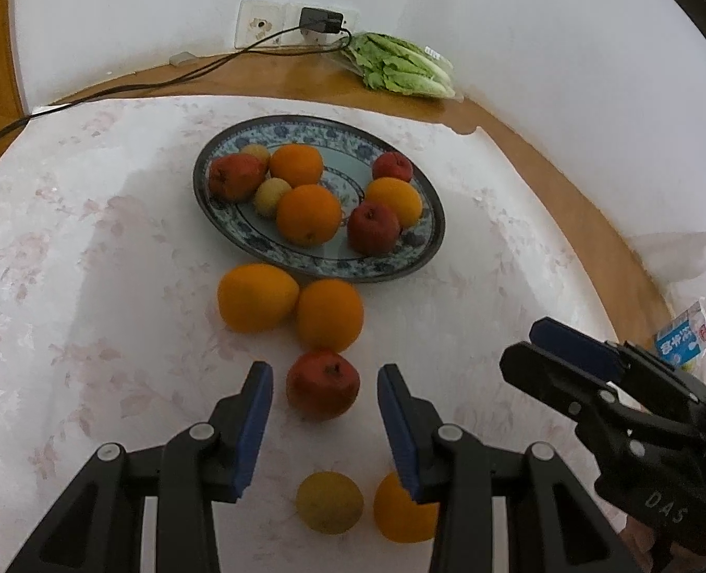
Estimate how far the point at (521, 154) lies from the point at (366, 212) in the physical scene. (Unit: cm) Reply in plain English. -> The point at (366, 212) and the point at (521, 154) sit about 45.7 cm from each other.
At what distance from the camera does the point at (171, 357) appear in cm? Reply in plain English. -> Relative to the camera, the point at (171, 357) sits at a depth of 12.8 cm.
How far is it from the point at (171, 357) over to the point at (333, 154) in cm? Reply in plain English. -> The actual distance between the point at (171, 357) and the point at (333, 154) is close to 19.8 cm.
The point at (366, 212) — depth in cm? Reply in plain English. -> The point at (366, 212) is at a depth of 17.7 cm.
